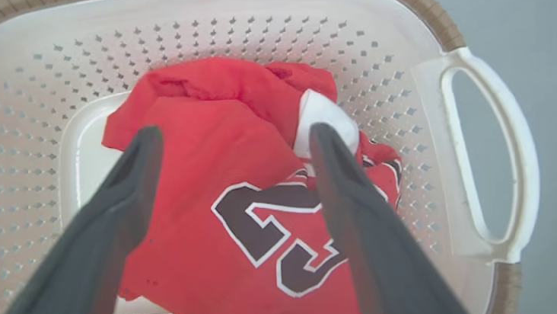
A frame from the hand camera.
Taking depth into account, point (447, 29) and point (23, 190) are 28.6 cm apart.
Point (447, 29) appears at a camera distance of 23.2 cm.
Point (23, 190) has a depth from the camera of 23.0 cm.
